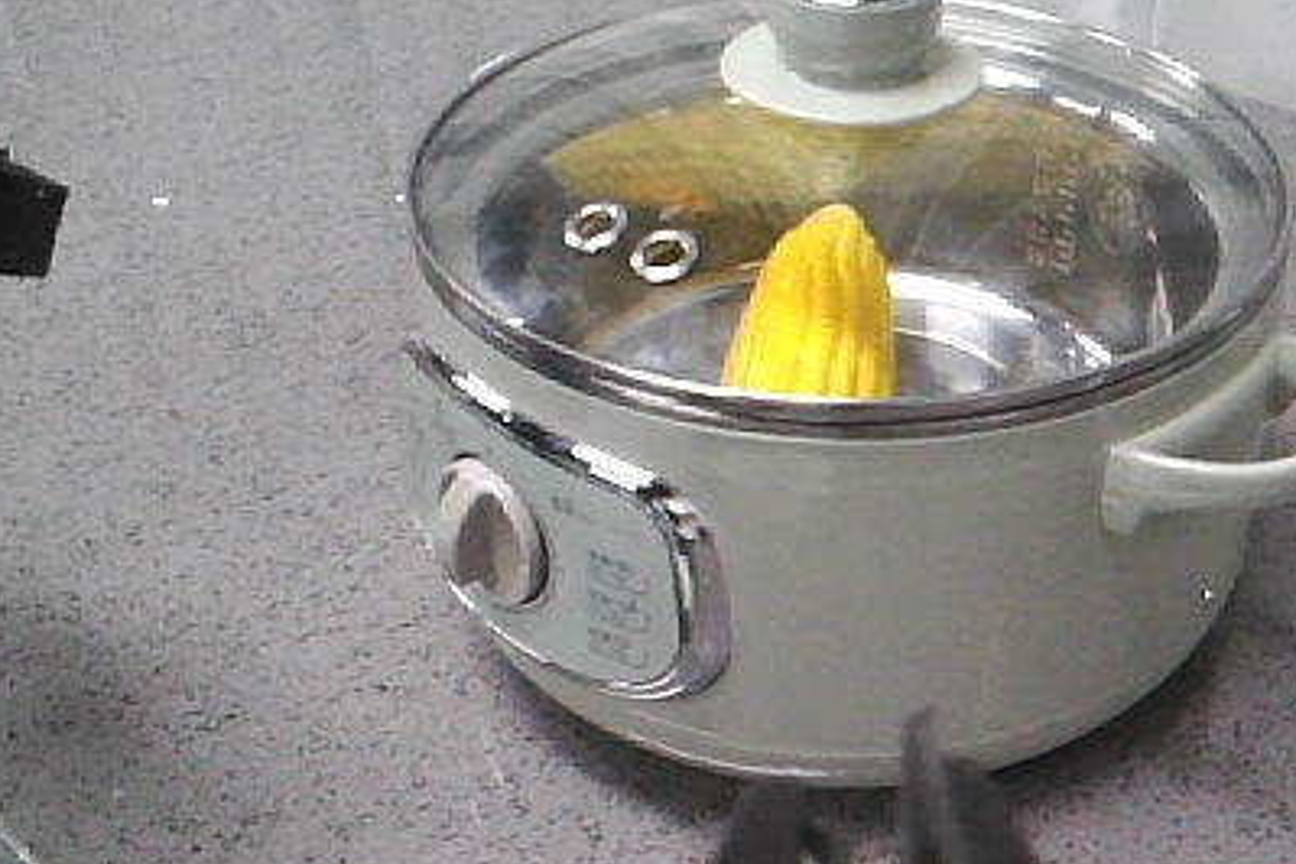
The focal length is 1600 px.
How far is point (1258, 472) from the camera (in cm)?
35.6
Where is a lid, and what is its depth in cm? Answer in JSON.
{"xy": [1112, 141], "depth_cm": 48.4}
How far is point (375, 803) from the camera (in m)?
0.435
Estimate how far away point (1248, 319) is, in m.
0.386
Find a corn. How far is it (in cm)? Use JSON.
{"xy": [816, 326], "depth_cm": 45.8}
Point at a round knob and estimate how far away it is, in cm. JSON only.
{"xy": [492, 540], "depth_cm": 39.0}
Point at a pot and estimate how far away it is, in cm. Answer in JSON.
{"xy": [751, 579], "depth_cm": 36.8}
